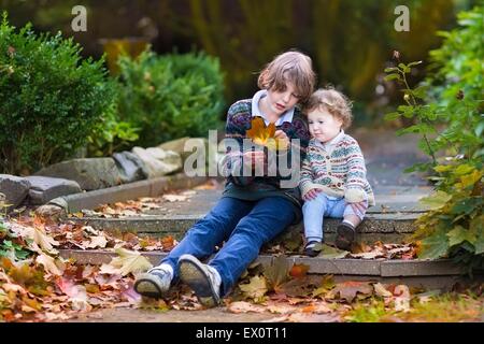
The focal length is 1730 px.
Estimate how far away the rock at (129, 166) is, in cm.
1311.1
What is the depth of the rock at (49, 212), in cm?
1017.2
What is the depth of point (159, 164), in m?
13.995
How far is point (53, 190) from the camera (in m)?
10.701
